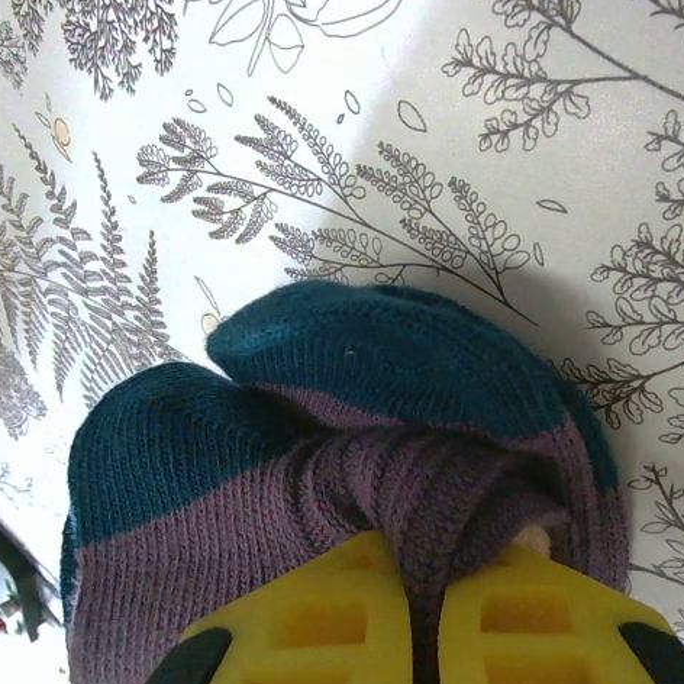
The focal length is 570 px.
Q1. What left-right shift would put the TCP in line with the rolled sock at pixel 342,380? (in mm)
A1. Looks like 15 mm left.

